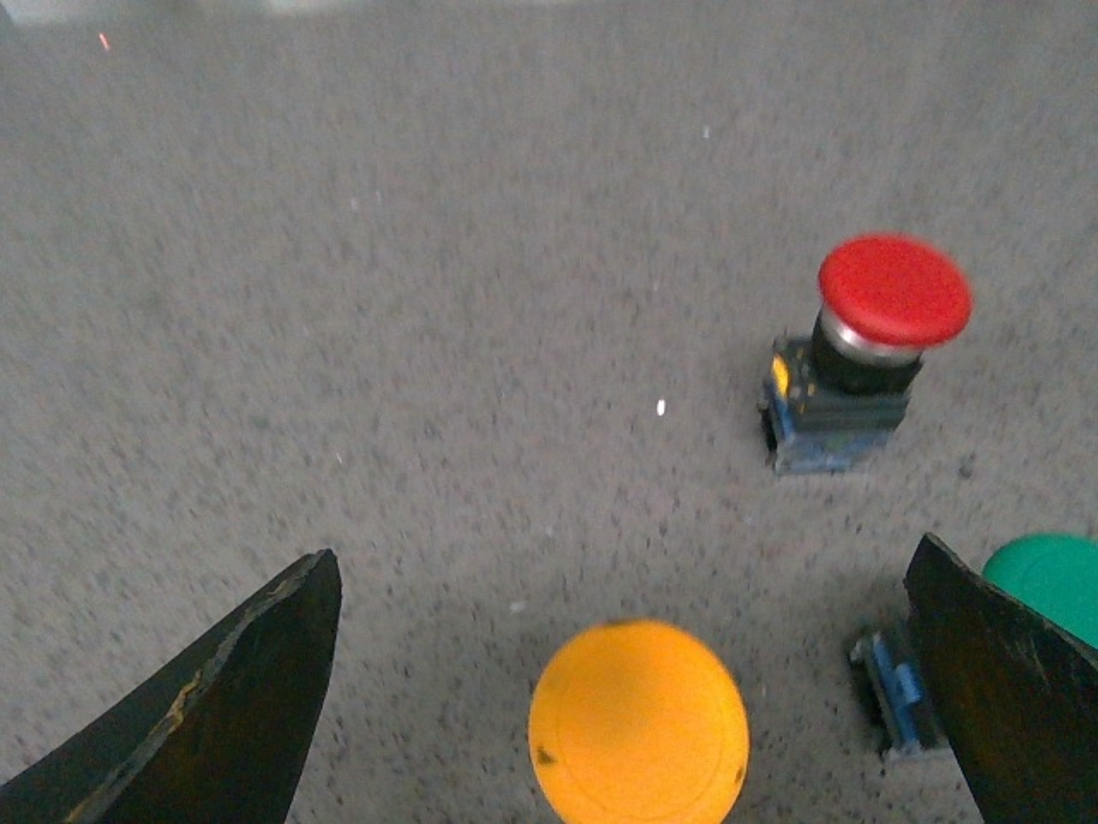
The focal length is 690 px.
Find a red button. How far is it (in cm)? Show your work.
Position in the image: (889, 287)
Opposite edges: (826, 256), (965, 325)
Span in the image = sqrt((965 - 826)^2 + (325 - 256)^2) = 155 px
Physical span: about 3.8 cm
Distance from the camera = focal length * physical span / span in the image = 690 * 3.8 / 155 = 16.9 cm
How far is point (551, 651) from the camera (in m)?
0.195
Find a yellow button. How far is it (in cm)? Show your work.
Position in the image: (639, 716)
Opposite edges: (530, 721), (747, 721)
Span in the image = 747 - 530 = 217 px
Physical span: about 3.7 cm
Distance from the camera = focal length * physical span / span in the image = 690 * 3.7 / 217 = 11.8 cm
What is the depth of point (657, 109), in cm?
35.7
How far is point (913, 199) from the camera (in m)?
0.309
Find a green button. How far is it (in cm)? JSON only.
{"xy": [1050, 570], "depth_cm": 13.4}
